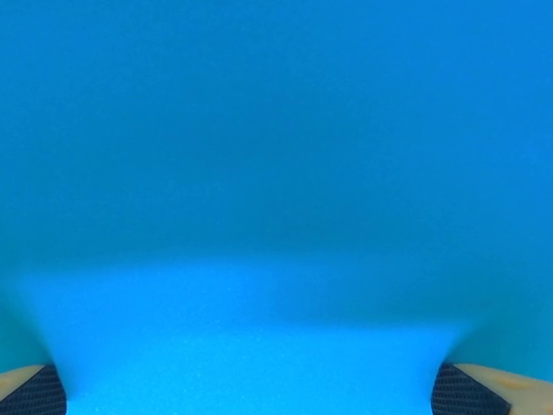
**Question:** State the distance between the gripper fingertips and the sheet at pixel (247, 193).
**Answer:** 48 mm

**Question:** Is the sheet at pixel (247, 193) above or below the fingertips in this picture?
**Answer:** above

